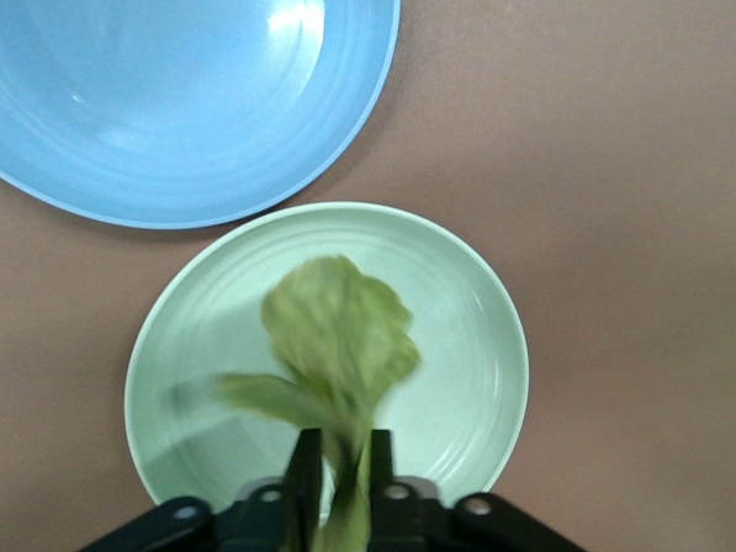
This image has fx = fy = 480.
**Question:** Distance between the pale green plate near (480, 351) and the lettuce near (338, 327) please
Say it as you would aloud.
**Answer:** Ten centimetres

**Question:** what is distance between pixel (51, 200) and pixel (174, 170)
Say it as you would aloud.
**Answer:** Five centimetres

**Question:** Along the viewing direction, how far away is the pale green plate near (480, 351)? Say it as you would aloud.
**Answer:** Twenty-five centimetres

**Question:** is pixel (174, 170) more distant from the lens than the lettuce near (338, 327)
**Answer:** Yes

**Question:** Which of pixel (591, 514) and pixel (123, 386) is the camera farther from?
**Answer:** Pixel (591, 514)

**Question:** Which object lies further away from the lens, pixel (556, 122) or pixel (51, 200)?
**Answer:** Pixel (556, 122)

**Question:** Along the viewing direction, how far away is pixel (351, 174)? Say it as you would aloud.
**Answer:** Twenty-four centimetres

